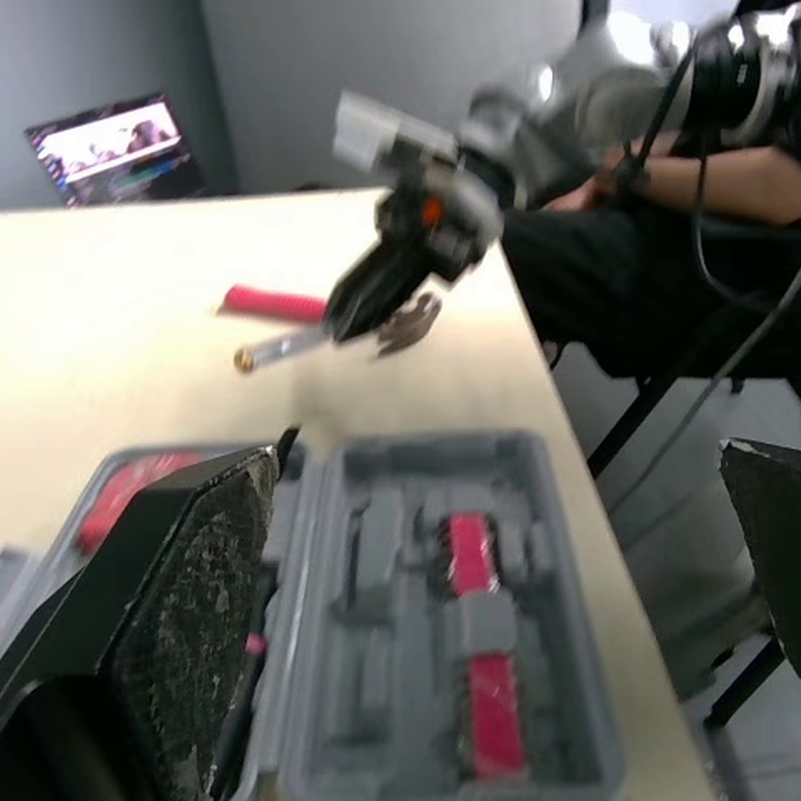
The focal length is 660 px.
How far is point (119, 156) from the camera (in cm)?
92.6
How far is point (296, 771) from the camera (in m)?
0.219
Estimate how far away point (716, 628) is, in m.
0.407
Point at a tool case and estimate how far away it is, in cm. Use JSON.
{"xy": [372, 688], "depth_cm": 25.1}
